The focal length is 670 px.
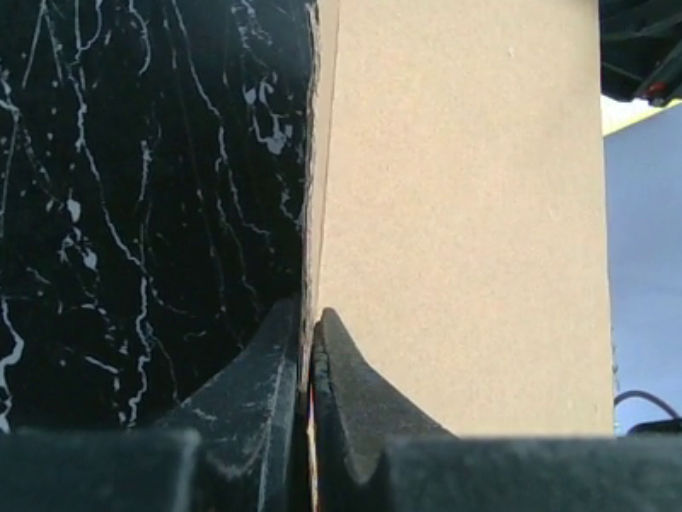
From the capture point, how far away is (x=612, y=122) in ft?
2.218

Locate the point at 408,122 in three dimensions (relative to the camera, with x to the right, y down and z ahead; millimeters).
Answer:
(22, -44, 222)

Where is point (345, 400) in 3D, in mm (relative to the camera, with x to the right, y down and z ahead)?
(1, 19, 91)

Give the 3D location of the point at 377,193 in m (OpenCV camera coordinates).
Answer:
(0.011, -0.019, 0.205)

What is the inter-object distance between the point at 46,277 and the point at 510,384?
0.181 metres

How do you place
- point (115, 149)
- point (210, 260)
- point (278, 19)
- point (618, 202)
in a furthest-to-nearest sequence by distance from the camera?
point (618, 202)
point (278, 19)
point (210, 260)
point (115, 149)

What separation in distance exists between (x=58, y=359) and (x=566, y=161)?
228 mm

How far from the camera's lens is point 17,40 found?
0.821 ft

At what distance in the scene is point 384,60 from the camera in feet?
0.714

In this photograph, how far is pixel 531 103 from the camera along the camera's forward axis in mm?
279

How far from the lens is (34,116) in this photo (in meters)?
0.256

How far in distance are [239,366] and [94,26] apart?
22.7 centimetres

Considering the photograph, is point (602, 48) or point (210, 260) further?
point (602, 48)

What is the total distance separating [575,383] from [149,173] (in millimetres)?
204

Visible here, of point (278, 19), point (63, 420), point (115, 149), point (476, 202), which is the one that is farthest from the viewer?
point (278, 19)

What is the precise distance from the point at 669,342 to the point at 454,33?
74.2 cm

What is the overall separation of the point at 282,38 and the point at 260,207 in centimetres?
10.0

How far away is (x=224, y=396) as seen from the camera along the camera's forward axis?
3.58 inches

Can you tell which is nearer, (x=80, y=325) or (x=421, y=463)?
(x=421, y=463)

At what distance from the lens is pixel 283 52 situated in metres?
0.378

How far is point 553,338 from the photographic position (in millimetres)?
266

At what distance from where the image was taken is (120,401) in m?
0.287

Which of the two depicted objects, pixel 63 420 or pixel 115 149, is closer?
pixel 63 420
